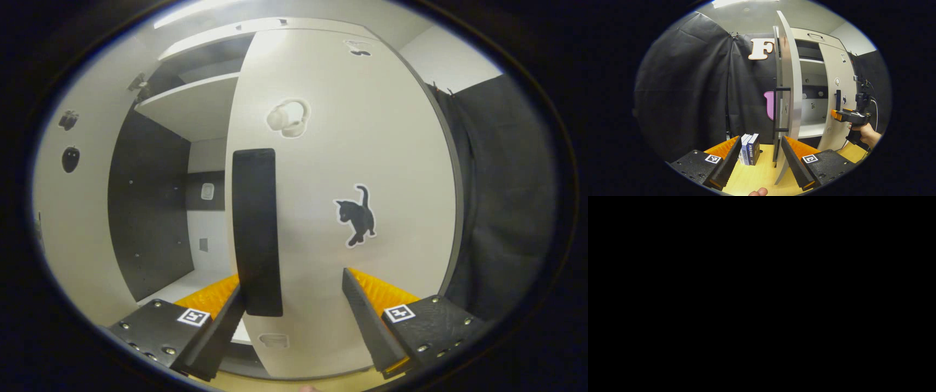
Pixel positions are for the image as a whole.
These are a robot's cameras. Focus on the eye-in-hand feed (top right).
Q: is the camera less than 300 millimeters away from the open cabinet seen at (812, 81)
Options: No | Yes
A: No
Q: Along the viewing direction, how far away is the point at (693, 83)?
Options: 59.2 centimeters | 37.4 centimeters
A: 37.4 centimeters
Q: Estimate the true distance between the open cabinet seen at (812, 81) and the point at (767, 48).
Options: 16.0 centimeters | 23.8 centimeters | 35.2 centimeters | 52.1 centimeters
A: 52.1 centimeters
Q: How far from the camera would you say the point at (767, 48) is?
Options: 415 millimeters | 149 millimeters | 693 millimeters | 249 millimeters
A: 693 millimeters
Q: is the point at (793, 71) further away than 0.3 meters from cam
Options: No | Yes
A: No
